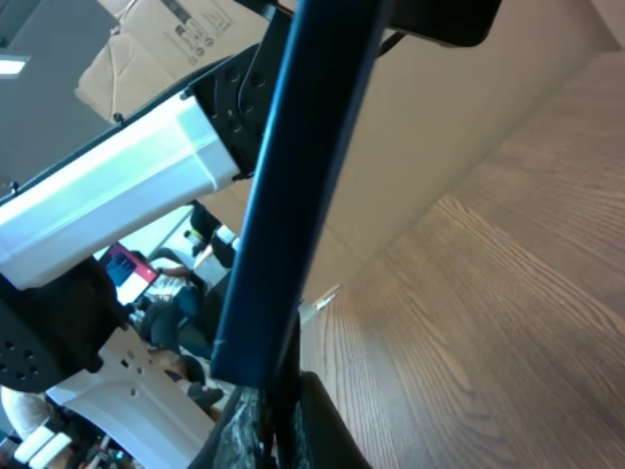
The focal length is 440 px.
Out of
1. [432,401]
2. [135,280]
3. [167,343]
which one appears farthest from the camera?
[135,280]

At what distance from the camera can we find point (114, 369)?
0.33m

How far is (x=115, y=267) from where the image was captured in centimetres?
258.6

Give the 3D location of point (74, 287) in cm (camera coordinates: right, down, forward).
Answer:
(-18.1, 4.0, 31.9)

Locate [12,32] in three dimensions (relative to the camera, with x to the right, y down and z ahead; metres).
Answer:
(-2.117, -1.423, 2.924)

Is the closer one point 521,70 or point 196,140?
point 196,140

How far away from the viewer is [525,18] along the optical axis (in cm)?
79.2

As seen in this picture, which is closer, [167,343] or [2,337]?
[2,337]

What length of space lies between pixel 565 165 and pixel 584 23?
1.111ft

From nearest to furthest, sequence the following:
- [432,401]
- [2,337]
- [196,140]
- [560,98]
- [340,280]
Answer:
[196,140], [2,337], [432,401], [560,98], [340,280]

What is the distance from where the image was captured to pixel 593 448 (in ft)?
1.19

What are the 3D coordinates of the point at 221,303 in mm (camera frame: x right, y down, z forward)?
(-736, 555, 3465)

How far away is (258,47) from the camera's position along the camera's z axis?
206 millimetres

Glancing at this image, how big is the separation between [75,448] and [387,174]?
1471 millimetres

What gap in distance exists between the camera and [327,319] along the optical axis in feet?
2.92

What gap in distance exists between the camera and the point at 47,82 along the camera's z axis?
3.18 meters

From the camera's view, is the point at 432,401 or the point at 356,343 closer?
the point at 432,401

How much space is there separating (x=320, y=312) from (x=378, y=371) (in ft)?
1.02

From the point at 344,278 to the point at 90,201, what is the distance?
0.73 meters

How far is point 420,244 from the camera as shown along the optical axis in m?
0.82

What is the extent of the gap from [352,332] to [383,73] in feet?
1.58

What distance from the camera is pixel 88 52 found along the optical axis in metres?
3.18

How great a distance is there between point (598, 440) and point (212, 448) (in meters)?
0.42
